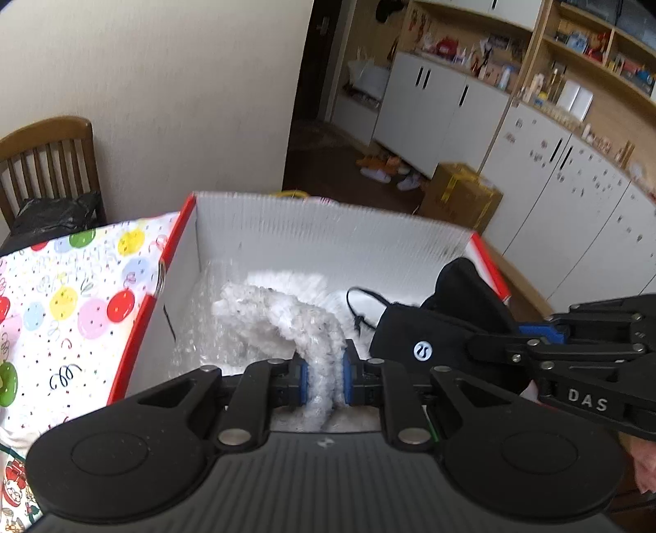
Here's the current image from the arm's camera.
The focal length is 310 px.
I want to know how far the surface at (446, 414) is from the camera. about 0.07m
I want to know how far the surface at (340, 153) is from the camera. about 2.39m
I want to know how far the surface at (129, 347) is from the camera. about 0.14m
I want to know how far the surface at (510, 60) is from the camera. about 1.39m
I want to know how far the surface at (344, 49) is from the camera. about 2.22m
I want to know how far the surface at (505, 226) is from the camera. about 1.59m
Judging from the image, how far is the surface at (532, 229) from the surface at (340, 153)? about 1.60m
